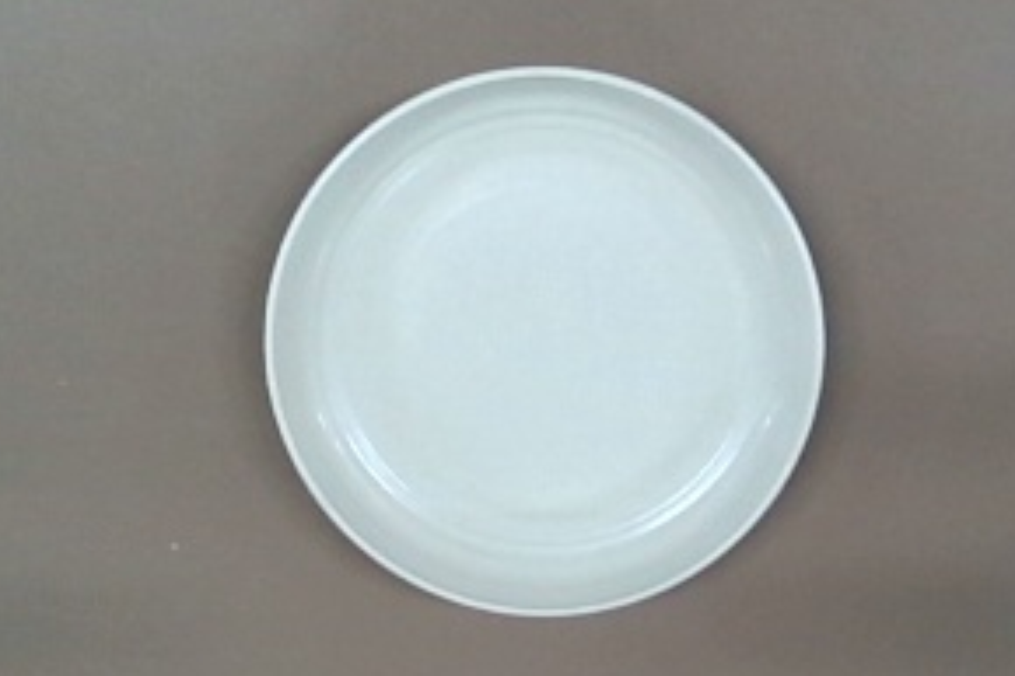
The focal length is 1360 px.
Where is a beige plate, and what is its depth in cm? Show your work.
Pixel: (540, 338)
Endpoints: (264, 341), (824, 341)
Size in the image = 824 − 264 = 560 px
True size ≈ 19.9 cm
Depth = focal length × true size ÷ size in the image = 1360 × 19.9 ÷ 560 = 48.3 cm
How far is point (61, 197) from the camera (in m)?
0.49
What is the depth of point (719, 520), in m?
0.51
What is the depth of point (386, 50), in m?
0.48
